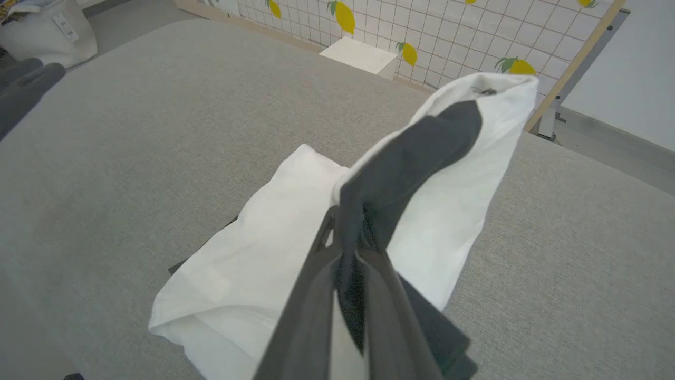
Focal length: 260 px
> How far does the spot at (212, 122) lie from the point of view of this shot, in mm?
337 mm
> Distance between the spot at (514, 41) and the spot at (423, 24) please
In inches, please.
9 in
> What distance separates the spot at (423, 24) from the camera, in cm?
73 cm
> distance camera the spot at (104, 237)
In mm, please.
252 mm
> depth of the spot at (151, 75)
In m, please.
0.41 m
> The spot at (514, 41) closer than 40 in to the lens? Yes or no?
yes
